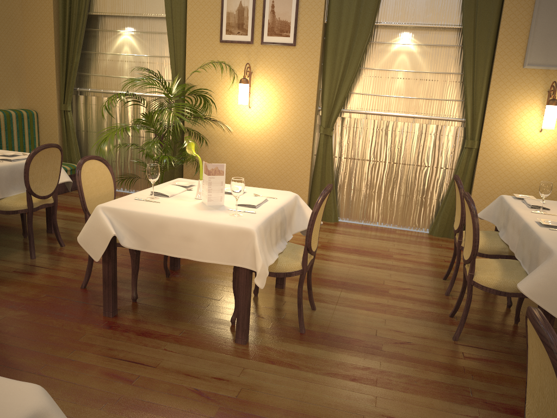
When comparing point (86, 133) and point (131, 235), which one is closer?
point (131, 235)

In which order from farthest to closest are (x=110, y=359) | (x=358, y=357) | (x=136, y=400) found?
(x=358, y=357) → (x=110, y=359) → (x=136, y=400)

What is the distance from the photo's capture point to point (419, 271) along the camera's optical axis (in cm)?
439

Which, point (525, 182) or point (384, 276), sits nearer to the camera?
point (384, 276)

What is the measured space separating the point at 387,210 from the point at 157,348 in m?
3.69

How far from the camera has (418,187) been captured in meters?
5.66

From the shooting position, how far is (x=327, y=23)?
5.42 meters

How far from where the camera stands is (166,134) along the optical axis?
19.8ft

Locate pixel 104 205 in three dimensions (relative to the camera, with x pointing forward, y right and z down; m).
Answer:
(2.94, -1.06, -0.02)

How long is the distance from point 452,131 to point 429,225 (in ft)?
3.65

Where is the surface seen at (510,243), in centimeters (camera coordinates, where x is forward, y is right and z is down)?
(358, 172, 25)

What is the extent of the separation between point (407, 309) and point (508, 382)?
0.95 m

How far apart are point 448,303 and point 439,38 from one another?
3079mm

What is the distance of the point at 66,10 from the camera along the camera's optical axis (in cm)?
618

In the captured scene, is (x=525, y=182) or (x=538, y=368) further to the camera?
(x=525, y=182)

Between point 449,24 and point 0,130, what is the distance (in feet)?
17.9

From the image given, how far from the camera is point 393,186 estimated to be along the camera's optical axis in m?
5.74

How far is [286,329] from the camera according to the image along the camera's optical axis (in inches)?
124

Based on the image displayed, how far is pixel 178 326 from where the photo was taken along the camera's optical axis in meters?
3.09

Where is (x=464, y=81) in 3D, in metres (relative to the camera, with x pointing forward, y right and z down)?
(5.17, 2.00, -1.36)

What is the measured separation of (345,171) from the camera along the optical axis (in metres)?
5.84

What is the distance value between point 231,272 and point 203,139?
229 cm

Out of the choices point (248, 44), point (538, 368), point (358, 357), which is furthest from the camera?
point (248, 44)
